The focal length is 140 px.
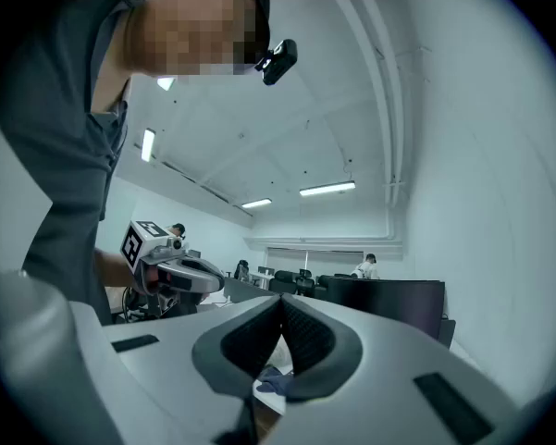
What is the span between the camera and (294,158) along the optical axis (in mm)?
2896

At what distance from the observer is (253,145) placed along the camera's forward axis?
8.418 feet

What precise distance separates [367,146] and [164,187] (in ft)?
16.475

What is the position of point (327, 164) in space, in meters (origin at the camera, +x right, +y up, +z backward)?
(1.088, 1.288, -2.831)

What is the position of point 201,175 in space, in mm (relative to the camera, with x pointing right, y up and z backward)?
(-2346, 1442, -3874)

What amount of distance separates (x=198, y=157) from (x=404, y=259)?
566.4cm

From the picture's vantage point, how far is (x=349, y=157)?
2.518 m

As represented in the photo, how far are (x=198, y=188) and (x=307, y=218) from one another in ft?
11.884

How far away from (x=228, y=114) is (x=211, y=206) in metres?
3.022

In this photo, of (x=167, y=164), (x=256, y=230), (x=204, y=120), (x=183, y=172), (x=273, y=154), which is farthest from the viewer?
(x=256, y=230)

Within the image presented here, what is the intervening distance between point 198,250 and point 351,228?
4349 mm

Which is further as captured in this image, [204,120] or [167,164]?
[167,164]

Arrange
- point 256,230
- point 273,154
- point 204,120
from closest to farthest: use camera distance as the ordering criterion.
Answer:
point 204,120 → point 273,154 → point 256,230

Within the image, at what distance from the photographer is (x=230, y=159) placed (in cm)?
304.0

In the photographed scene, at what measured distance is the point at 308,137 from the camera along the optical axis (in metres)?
2.320

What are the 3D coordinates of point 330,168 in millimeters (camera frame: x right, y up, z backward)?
(1189, 1227, -2936)

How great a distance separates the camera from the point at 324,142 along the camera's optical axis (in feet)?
7.686

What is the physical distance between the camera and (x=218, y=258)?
4243 mm

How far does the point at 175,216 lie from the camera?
3.432 metres

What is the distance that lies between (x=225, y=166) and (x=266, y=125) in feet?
5.283

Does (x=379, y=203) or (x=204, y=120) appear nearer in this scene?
(x=204, y=120)

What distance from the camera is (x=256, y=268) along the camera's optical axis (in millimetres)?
5217

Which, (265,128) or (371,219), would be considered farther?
(371,219)
